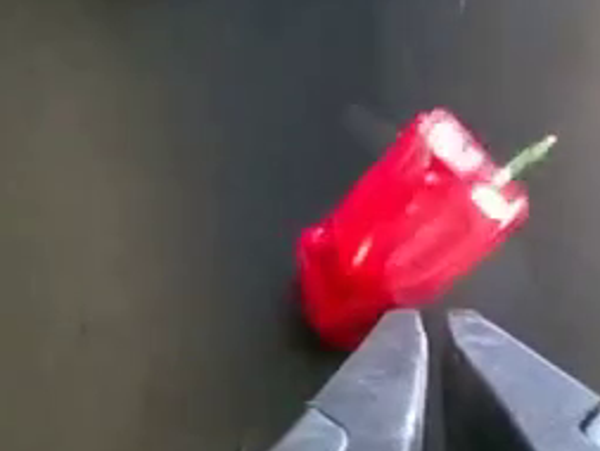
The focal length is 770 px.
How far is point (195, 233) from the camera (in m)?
0.128
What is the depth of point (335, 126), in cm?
14.2
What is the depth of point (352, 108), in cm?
14.4
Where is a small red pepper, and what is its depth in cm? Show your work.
Location: (413, 229)
Endpoints: (311, 327), (485, 152)
Size in pixels = sqrt((485 - 311)**2 + (327 - 152)**2) = 247 px
Real size ~ 3.8 cm
Distance = focal length * real size / size in pixels = 770 * 3.8 / 247 = 11.8 cm
